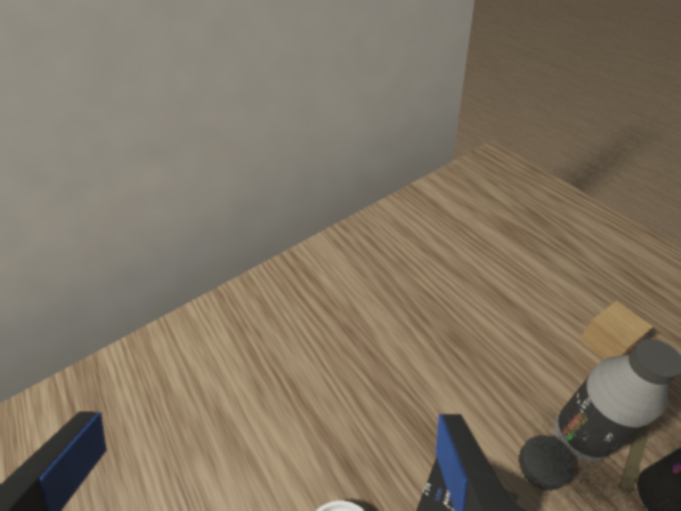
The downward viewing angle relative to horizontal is 48 degrees.
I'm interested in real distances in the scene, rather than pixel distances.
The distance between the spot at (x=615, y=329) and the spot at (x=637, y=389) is 16 cm.
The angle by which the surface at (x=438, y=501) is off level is 0 degrees.
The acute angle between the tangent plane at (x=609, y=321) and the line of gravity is 89 degrees.
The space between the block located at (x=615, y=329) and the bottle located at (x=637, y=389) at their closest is 7 cm.
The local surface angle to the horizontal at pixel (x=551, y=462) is 0 degrees.
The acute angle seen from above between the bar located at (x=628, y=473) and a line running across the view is 53 degrees.
